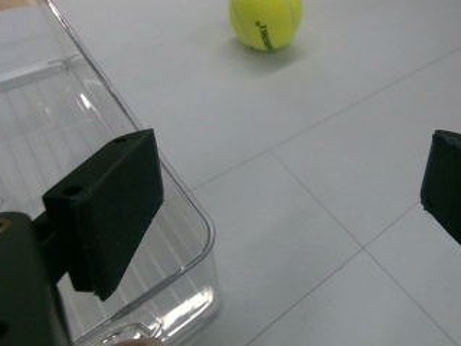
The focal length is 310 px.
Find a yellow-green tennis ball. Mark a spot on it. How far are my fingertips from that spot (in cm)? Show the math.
Where the fingertips would meet: at (286, 159), depth ~ 10.8 cm
Yellow-green tennis ball: at (264, 19), depth ~ 25.7 cm
Forward = object depth - fingertip depth = 25.7 - 10.8 = 14.9 cm
Right of the fingertips ~ -1.1 cm
Down from the fingertips ~ -12.2 cm
Straight-line distance = sqrt(forward**2 + right**2 + down**2) = sqrt(14.9**2 + (-1.1)**2 + (-12.2)**2) = 19.3 cm
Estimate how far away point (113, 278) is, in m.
0.074
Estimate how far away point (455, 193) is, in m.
0.085
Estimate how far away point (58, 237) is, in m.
0.066
